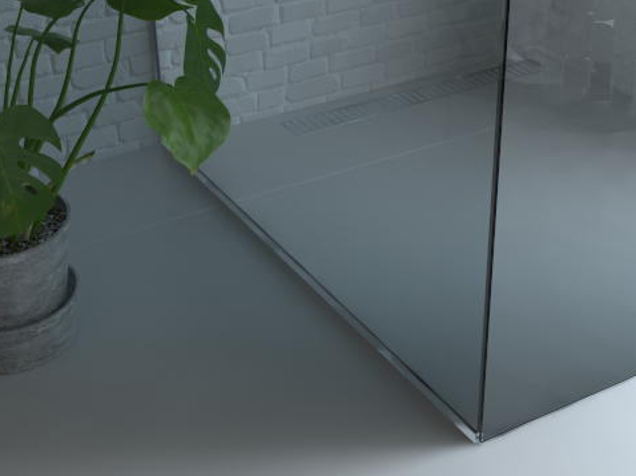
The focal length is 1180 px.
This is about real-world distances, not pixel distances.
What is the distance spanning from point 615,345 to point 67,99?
1508 millimetres

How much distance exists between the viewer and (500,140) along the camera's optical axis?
1785mm

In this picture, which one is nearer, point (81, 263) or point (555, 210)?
point (555, 210)

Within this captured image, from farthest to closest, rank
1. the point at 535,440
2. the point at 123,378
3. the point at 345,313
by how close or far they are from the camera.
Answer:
the point at 345,313, the point at 123,378, the point at 535,440

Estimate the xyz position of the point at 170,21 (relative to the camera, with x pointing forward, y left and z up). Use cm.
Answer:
(285, 36, 53)

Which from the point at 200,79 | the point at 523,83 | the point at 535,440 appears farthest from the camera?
the point at 535,440

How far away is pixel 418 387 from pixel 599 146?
0.60 m

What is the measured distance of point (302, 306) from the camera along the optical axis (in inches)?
97.5

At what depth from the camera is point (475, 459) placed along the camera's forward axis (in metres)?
2.07

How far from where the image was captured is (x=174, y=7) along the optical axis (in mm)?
2102

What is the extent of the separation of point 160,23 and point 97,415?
1.13 metres

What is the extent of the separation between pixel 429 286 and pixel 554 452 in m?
0.36

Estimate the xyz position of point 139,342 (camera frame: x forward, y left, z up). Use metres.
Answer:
(2.38, 0.36, -0.21)

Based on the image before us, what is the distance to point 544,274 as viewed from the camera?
6.49ft

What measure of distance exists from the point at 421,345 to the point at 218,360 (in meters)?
0.41

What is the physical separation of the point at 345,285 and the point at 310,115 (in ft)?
1.17

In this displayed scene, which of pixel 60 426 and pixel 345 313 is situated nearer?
pixel 60 426

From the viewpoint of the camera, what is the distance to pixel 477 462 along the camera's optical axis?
6.77 feet

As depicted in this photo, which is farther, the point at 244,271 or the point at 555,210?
the point at 244,271

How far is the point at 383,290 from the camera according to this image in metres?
2.26

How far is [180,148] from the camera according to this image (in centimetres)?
174

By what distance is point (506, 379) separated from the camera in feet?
6.74

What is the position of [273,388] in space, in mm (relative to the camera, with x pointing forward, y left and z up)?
(2246, 85, -287)
